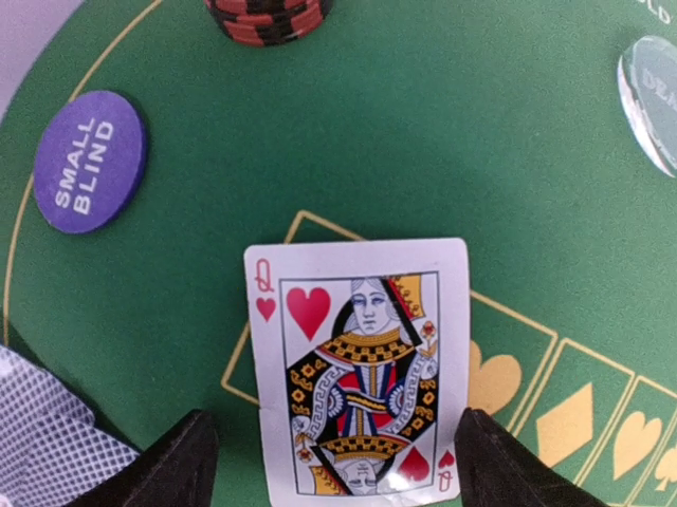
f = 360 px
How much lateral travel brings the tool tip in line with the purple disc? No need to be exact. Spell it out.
Three inches to the left.

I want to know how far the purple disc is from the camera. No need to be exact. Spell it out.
Four inches.

